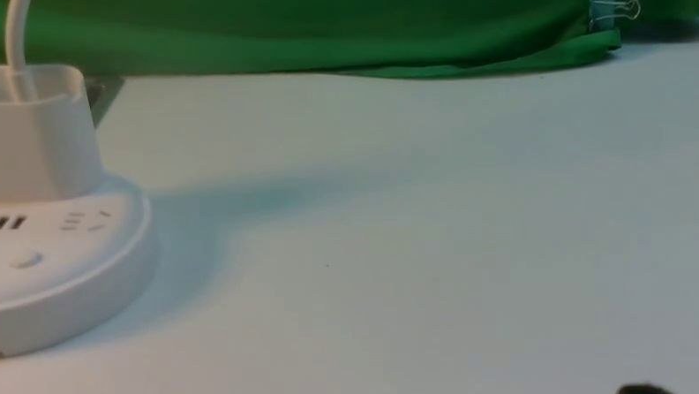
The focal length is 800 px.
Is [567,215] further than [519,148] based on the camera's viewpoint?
No

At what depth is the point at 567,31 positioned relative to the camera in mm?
608

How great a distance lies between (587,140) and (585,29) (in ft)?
0.437

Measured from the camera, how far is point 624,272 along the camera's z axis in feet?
1.282

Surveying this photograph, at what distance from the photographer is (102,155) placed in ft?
1.735

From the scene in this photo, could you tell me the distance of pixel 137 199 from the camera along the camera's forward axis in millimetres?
424

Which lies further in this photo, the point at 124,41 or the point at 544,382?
the point at 124,41

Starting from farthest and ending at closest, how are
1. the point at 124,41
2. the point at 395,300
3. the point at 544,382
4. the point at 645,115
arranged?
the point at 124,41 → the point at 645,115 → the point at 395,300 → the point at 544,382

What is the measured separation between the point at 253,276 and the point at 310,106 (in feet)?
0.655

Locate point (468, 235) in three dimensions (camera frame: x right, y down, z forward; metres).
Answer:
(0.064, 0.021, 0.428)

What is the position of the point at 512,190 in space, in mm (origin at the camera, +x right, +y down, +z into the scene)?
(95, -4, 464)

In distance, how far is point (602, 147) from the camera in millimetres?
503

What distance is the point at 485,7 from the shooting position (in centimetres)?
60.5

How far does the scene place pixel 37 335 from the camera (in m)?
0.368

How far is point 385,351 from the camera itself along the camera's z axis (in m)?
0.354

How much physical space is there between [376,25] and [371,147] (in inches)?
5.44

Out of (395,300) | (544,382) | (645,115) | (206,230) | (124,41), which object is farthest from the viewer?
(124,41)

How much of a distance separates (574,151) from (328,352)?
232 millimetres

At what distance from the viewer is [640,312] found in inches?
14.39

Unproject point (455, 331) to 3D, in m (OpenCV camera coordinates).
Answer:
(0.049, 0.062, 0.363)

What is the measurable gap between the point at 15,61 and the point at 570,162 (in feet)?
1.029

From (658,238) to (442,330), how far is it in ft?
0.454
